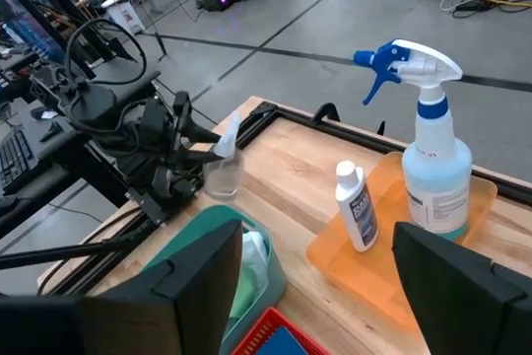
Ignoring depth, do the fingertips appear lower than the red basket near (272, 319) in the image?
No.

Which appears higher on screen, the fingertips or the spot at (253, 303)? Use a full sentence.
In the image, the fingertips appear higher than the spot at (253, 303).

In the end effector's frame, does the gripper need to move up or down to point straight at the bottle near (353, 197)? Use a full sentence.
For pointing at the bottle near (353, 197), the required vertical shift in the tool frame is down.

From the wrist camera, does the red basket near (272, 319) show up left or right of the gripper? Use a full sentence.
Relative to my fingers, the red basket near (272, 319) is on my left.

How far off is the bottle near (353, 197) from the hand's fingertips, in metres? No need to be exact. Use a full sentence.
The Euclidean distance from the gripper fingertips to the bottle near (353, 197) is 0.35 metres.

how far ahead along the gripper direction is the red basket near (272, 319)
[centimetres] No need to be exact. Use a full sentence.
The forward distance from the fingertips along the gripper's axis to the red basket near (272, 319) is 27 centimetres.

